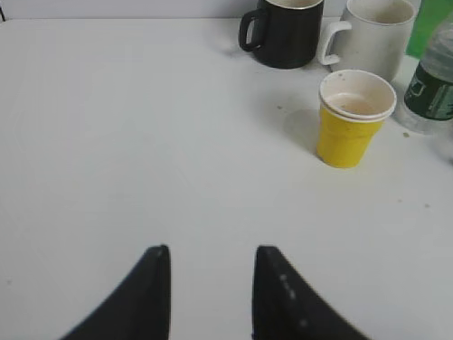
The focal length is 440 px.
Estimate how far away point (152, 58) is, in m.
0.61
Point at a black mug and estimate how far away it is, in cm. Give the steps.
Location: (287, 14)
Edge pixels: (243, 16), (319, 28)
Size in pixels = sqrt((319 - 243)**2 + (28 - 16)**2) = 77 px
Real size ~ 10.0 cm
Depth = focal length * real size / size in pixels = 440 * 10.0 / 77 = 57.1 cm
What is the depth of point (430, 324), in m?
0.35
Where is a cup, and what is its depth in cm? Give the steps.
Location: (370, 36)
Edge pixels: (329, 23), (406, 43)
Size in pixels = sqrt((406 - 329)**2 + (43 - 23)**2) = 80 px
Real size ~ 9.4 cm
Depth = focal length * real size / size in pixels = 440 * 9.4 / 80 = 51.7 cm
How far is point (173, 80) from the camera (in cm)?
57.5
